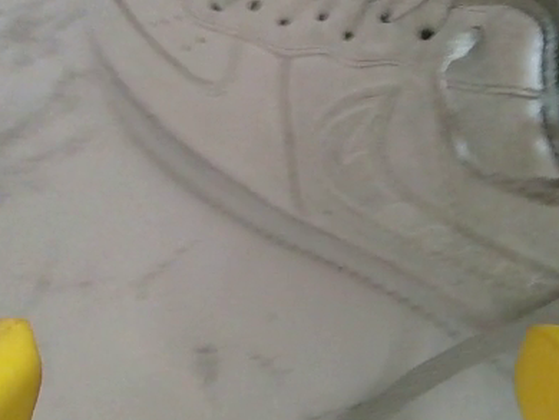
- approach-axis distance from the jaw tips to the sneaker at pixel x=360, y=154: 2.7 in
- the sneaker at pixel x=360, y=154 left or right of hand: right
